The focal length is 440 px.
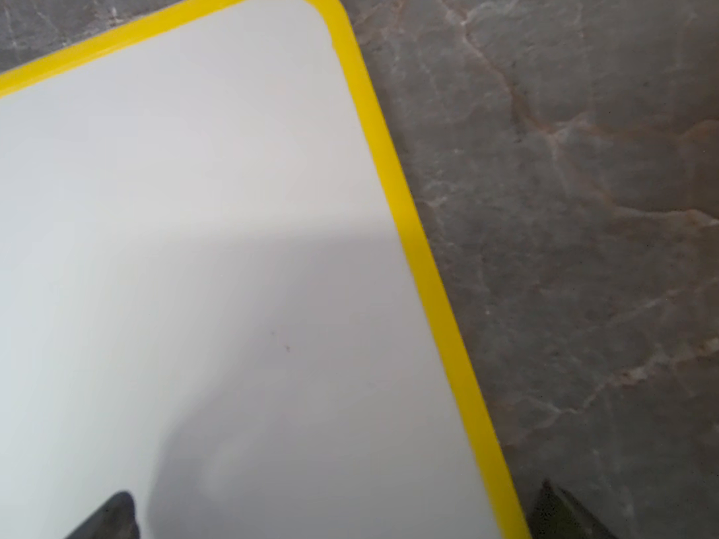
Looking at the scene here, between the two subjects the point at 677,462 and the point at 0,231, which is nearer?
the point at 677,462

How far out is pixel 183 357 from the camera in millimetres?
112

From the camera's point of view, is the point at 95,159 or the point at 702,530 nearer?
the point at 702,530

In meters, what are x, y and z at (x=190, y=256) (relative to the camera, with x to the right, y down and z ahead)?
(-0.045, -0.003, 0.114)

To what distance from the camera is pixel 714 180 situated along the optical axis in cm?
10.4

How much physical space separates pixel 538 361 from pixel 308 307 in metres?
0.055

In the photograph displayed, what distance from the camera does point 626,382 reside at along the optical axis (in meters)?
0.101

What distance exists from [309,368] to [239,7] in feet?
0.307

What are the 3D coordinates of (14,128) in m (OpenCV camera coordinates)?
(-0.102, -0.039, 0.124)

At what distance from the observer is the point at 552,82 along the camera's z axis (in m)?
0.110

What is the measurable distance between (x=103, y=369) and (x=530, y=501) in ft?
0.356

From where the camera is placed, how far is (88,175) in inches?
4.68

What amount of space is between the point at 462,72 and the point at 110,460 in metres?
0.129

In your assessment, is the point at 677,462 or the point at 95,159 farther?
the point at 95,159

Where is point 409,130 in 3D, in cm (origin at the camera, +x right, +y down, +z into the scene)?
(1.2, -3.2, 11.2)

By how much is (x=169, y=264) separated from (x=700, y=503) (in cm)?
13.0

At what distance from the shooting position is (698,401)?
9.9cm

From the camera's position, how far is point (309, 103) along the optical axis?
0.115 metres

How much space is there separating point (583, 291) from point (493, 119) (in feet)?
0.141

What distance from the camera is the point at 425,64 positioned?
113 millimetres

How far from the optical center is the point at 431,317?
0.352ft
